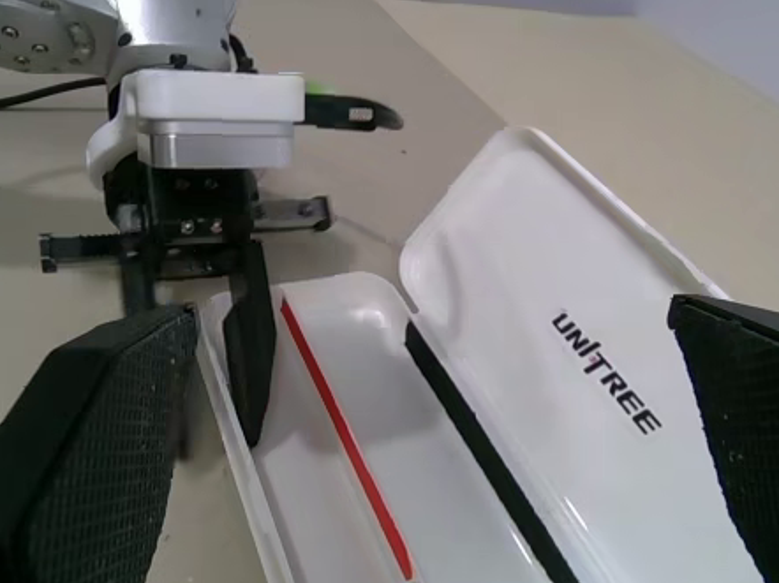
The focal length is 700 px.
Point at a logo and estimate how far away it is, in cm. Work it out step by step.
Position in the image: (596, 367)
Endpoints: (559, 314), (651, 434)
Size in the image = √((651 - 559)² + (434 - 314)²) = 151 px
True size ≈ 5.5 cm
Depth = focal length × true size / size in the image = 700 × 5.5 / 151 = 25.5 cm
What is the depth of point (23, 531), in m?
0.056
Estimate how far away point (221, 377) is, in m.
0.270
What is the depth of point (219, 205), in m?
0.262
